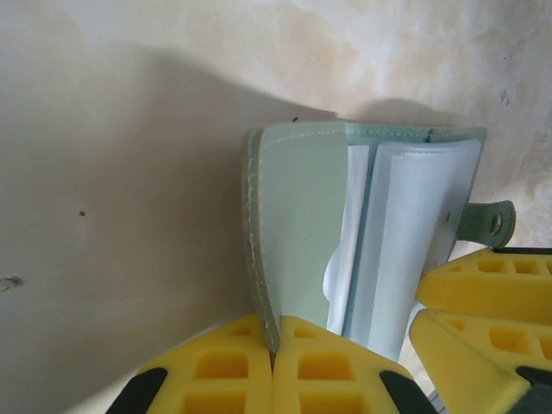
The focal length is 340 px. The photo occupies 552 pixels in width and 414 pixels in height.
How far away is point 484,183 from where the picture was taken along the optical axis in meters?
0.202

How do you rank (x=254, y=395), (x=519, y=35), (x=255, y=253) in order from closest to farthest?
(x=254, y=395) < (x=255, y=253) < (x=519, y=35)

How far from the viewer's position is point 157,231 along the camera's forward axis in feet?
0.268

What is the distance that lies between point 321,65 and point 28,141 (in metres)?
0.075

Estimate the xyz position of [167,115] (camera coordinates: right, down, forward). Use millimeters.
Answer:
(-23, -21, 75)

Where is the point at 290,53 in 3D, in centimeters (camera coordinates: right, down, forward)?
(0.5, -4.2, 9.0)

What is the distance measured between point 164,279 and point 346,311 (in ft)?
0.267

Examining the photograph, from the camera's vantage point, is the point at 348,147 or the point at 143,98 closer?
the point at 143,98

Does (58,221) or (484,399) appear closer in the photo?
(58,221)

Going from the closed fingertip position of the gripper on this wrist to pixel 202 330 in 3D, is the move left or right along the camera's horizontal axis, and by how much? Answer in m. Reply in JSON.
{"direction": "left", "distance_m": 0.021}

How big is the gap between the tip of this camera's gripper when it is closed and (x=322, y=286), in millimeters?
31

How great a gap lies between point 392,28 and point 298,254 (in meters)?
0.081

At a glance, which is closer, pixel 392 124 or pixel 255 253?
pixel 255 253

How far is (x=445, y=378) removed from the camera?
11.4 centimetres

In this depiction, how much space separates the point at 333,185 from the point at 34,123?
0.254 feet

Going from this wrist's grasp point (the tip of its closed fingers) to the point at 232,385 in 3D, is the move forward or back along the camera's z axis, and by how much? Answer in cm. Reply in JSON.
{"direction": "back", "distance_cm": 3.5}

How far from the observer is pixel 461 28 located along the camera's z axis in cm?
13.8

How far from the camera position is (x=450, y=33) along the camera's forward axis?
13.4cm

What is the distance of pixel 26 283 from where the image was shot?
67mm

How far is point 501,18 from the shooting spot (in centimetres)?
15.7

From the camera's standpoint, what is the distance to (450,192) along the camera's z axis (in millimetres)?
138

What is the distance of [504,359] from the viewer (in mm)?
98

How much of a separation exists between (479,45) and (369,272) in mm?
115

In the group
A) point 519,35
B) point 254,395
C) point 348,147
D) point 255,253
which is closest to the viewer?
point 254,395

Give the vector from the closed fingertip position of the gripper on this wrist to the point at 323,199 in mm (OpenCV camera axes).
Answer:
(15, -37, 10)

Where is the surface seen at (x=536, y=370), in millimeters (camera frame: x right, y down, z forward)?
(75, 45, 94)

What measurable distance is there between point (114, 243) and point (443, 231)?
132 millimetres
